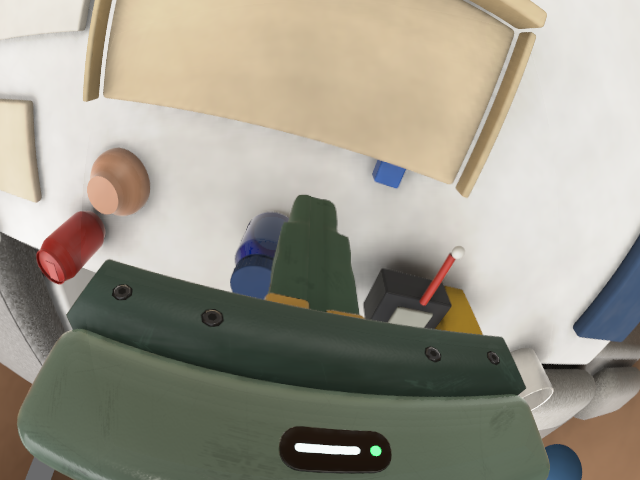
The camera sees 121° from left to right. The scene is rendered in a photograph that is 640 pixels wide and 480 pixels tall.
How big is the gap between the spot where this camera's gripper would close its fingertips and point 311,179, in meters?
0.117

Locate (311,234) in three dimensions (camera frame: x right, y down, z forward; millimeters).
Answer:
(-3, -2, 118)

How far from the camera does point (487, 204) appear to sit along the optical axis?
268 millimetres

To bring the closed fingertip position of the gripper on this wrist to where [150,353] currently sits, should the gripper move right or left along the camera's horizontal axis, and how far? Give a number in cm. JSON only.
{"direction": "left", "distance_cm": 2.7}

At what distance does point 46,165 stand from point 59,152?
0.114 ft

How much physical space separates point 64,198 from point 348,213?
335mm

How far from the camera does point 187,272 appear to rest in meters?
0.325

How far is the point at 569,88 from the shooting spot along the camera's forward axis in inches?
7.70

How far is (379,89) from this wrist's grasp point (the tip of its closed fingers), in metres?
0.096

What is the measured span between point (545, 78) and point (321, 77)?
0.210m

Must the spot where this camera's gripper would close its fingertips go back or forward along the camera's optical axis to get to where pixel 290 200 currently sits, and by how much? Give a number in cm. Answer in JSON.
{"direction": "forward", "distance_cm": 12.2}

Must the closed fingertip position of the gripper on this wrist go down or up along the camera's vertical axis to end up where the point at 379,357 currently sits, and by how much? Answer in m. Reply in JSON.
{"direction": "down", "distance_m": 0.038}

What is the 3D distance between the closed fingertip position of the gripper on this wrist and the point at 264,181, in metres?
0.127

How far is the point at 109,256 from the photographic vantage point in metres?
0.317

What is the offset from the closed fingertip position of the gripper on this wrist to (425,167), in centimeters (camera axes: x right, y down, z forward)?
(7.9, -3.9, 5.1)

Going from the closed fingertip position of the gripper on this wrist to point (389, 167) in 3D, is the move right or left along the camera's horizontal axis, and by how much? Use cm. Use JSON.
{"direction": "right", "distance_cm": 6.0}

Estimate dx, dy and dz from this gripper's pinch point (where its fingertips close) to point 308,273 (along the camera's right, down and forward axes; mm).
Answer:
(1, 24, -54)

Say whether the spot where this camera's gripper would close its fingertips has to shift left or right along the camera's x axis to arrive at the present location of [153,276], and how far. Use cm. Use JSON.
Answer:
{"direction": "left", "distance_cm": 3.3}

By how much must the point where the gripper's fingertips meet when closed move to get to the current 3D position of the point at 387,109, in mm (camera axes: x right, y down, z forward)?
(48, -72, 31)

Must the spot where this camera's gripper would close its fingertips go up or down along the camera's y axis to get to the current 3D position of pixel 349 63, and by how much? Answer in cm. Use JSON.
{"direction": "up", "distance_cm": 9.7}
